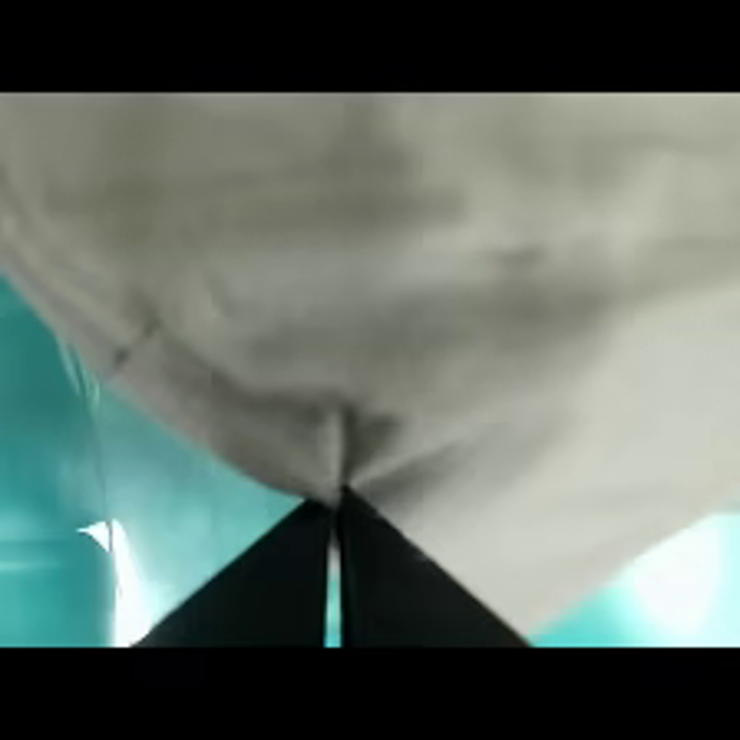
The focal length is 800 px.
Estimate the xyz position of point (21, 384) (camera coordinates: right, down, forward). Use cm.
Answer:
(-7.2, 0.0, 17.6)

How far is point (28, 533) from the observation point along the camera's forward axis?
0.645ft

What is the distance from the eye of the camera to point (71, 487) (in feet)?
0.632

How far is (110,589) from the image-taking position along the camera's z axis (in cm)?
21.2

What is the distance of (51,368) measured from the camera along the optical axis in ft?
0.576

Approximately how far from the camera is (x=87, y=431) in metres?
0.186

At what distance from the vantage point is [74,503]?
195mm

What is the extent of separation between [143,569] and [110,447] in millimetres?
40

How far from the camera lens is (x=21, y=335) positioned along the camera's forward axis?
6.71 inches

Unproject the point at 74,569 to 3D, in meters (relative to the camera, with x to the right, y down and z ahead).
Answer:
(-0.070, 0.049, 0.206)

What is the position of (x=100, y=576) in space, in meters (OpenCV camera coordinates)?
(-0.064, 0.051, 0.209)

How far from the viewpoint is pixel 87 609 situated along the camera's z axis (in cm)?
21.3

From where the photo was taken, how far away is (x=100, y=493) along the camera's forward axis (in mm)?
196
